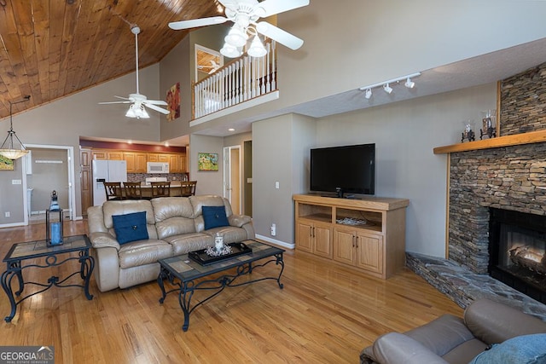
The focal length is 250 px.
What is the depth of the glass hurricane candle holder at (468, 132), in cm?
315.6
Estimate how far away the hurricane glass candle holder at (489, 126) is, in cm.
297.3
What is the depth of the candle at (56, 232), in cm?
273.8
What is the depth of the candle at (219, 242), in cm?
285.7
